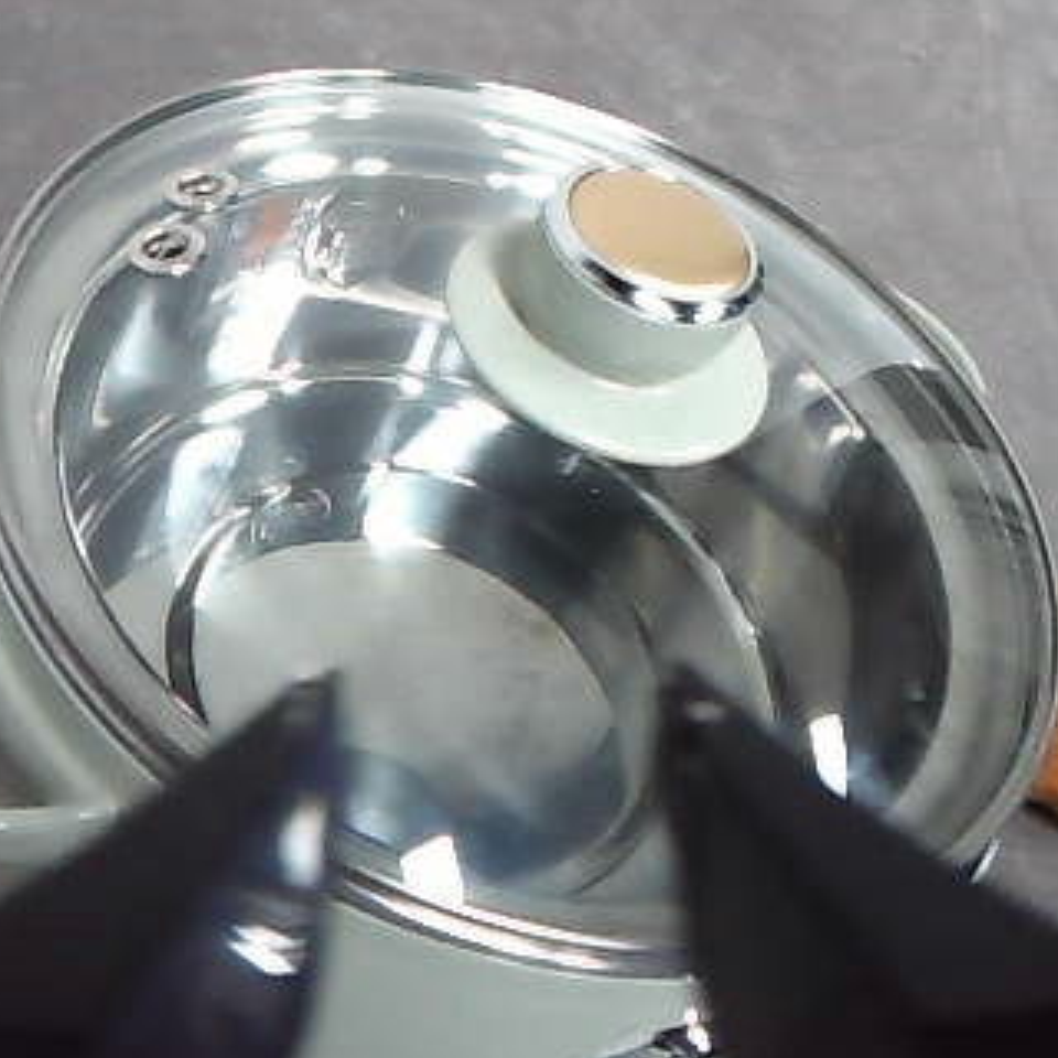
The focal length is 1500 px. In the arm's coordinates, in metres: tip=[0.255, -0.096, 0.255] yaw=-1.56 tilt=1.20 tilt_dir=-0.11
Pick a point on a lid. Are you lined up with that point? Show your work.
Lid: pixel (414, 414)
Spot straight below the gripper: below the image
Offset right in the image ≈ 0.028 m
Offset up in the image ≈ 0.231 m
Image right, in the arm's axes = (cos(yaw), sin(yaw)) = (cos(-1.56), sin(-1.56)) = (0.011, -1.000)
Image up, in the arm's axes = (-sin(yaw), cos(yaw)) = (1.000, 0.011)
Move = offset right * image right + offset up * image up = 0.028 * (0.011, -1.000) + 0.231 * (1.000, 0.011) = (0.231, -0.025) m
Target = tip + move = (0.255, -0.096) + (0.231, -0.025) = (0.486, -0.121) m
Distance to move = sqrt(0.231^2 + (-0.025)^2) = 0.232 m
Lined up (within 0.02 m)? 0.232 >= 0.02, so no
